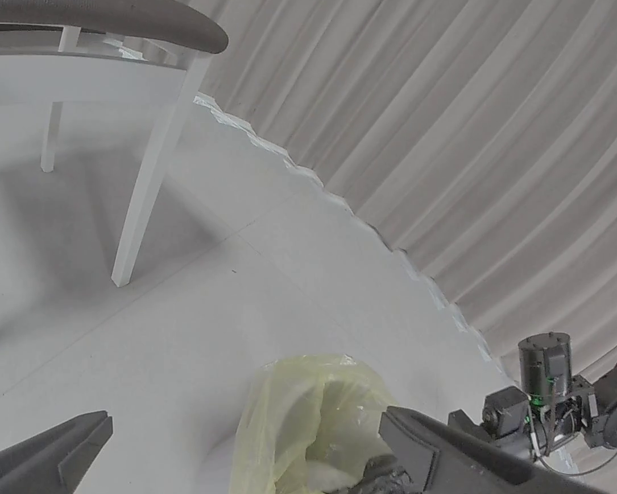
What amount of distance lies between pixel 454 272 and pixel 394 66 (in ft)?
3.05

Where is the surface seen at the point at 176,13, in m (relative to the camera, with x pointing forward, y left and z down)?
(0.206, 0.104, -0.212)

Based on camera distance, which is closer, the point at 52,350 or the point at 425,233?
the point at 52,350

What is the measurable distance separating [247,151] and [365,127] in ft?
1.67

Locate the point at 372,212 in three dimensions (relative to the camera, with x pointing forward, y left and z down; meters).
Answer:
(1.361, -0.294, -0.156)

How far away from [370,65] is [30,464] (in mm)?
1390

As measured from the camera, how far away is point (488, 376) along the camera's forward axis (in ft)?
4.06

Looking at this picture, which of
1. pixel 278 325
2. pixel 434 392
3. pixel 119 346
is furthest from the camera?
pixel 434 392

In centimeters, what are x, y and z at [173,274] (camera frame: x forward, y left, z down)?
(56.2, 27.7, 5.4)

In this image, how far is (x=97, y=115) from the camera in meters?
0.77

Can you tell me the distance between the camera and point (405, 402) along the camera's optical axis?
76.7 centimetres

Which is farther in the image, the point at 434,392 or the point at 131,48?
the point at 131,48

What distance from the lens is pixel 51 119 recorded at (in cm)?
43.8

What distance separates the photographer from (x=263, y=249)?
814mm

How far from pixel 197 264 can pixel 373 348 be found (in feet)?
1.77

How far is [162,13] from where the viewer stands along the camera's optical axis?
0.19 m

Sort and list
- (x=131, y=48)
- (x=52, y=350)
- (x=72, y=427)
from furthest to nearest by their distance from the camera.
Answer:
(x=131, y=48)
(x=52, y=350)
(x=72, y=427)

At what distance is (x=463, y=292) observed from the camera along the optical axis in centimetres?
132.6

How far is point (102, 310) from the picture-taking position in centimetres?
40.9

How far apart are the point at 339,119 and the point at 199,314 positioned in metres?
1.06

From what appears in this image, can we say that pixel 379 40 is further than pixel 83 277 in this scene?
Yes

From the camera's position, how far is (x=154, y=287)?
51.2 cm

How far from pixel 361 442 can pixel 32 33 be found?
2.20 meters
